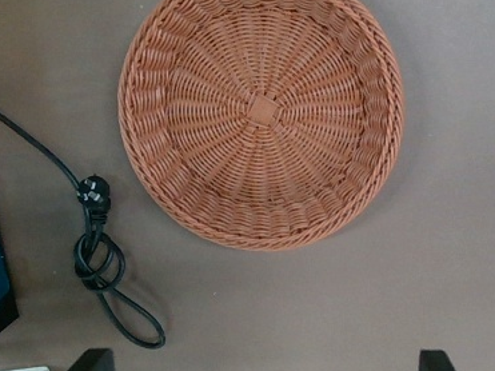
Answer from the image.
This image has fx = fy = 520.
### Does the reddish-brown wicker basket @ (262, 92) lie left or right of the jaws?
left

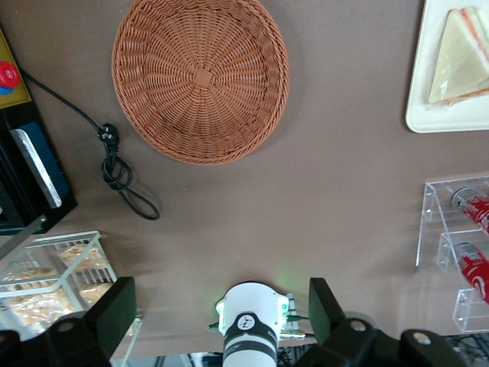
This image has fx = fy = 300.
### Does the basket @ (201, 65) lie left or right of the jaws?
left

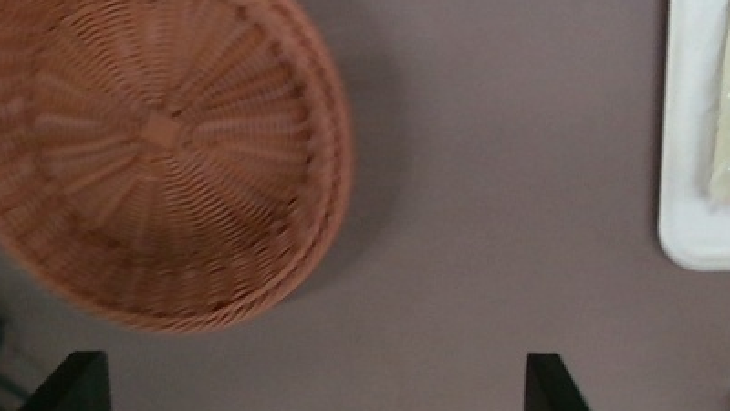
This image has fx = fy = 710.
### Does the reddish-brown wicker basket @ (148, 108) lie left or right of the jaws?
left

